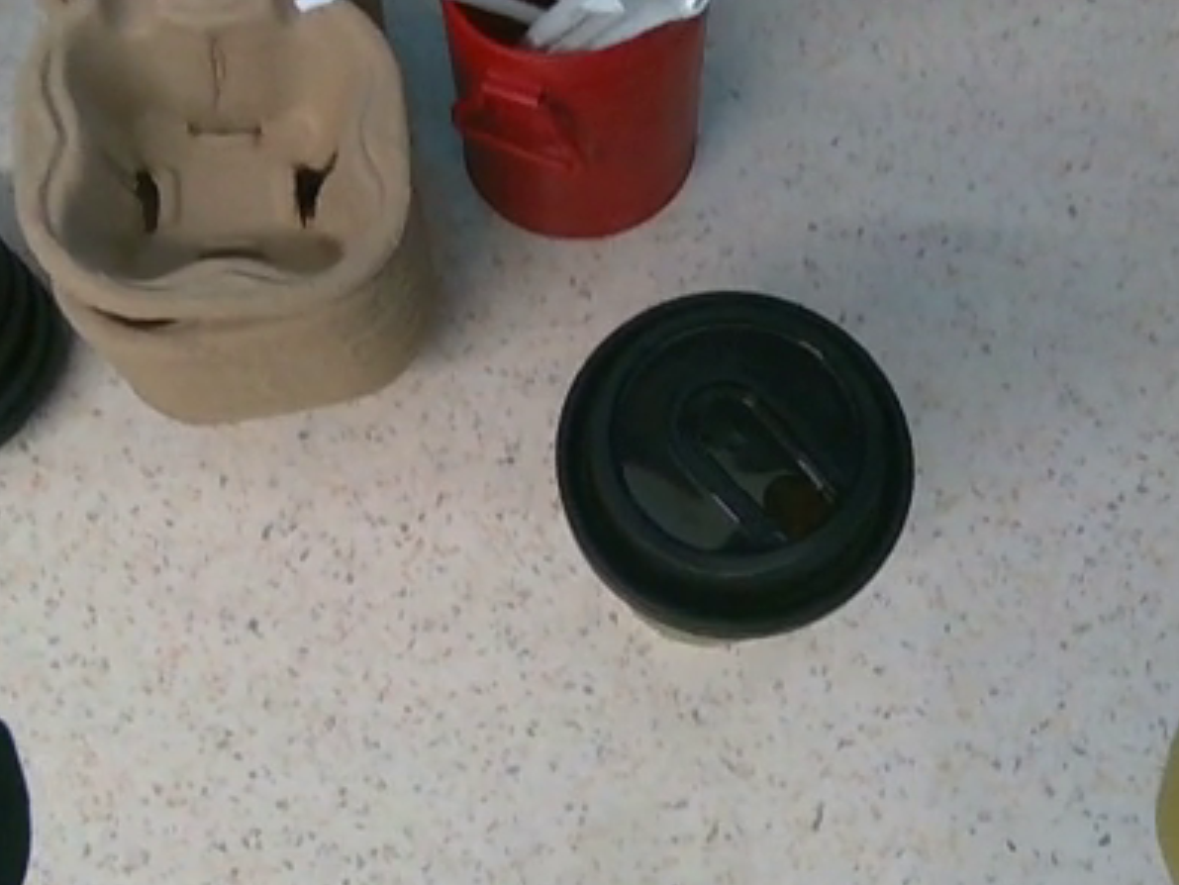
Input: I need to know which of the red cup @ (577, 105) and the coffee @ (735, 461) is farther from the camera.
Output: red cup
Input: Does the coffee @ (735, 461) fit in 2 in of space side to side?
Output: no
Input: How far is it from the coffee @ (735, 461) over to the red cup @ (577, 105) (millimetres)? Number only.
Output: 134
